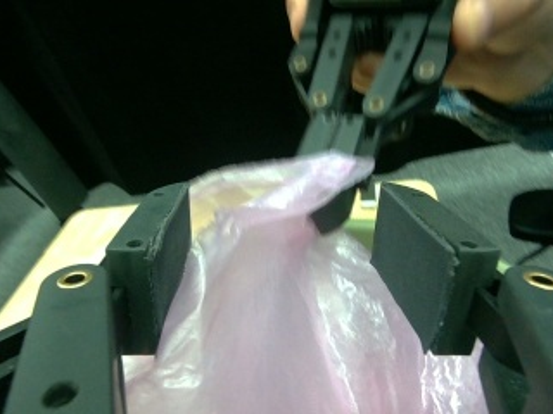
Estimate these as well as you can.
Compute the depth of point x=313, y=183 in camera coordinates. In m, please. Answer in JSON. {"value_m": 0.111}
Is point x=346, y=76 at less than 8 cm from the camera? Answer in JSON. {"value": false}
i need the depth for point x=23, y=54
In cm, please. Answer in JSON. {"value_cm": 120.8}
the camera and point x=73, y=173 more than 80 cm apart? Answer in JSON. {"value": true}
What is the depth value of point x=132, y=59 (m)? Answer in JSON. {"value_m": 1.163}
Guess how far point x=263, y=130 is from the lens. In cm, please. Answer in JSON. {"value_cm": 128.8}
